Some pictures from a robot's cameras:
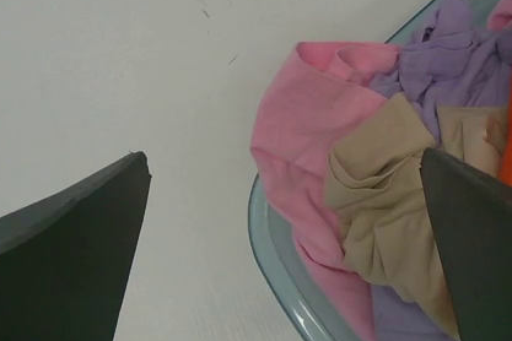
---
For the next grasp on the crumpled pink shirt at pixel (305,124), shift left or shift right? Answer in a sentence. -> To center on the crumpled pink shirt at pixel (305,124), the arm must translate right.
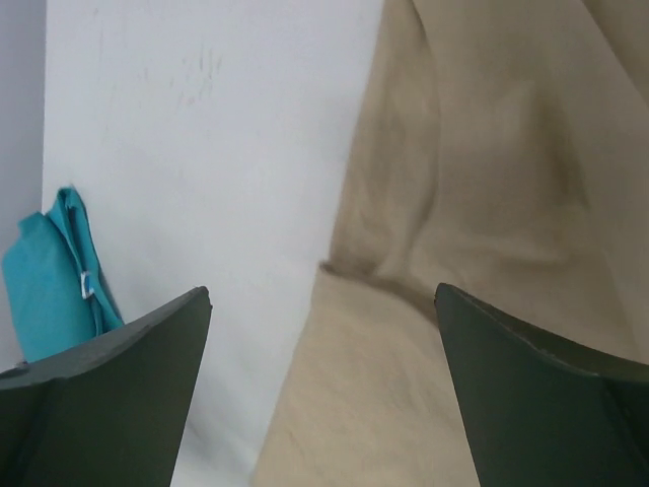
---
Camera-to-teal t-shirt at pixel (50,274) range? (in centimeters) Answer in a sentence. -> Measured from the camera, the teal t-shirt at pixel (50,274) is 42.8cm away.
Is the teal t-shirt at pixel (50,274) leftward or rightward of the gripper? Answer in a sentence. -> To reach the teal t-shirt at pixel (50,274), the hand has to go left.
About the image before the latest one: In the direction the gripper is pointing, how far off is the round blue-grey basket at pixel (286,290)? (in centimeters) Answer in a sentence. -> Measured along the approach axis, the fingertips are short of the round blue-grey basket at pixel (286,290) by 3.4cm.
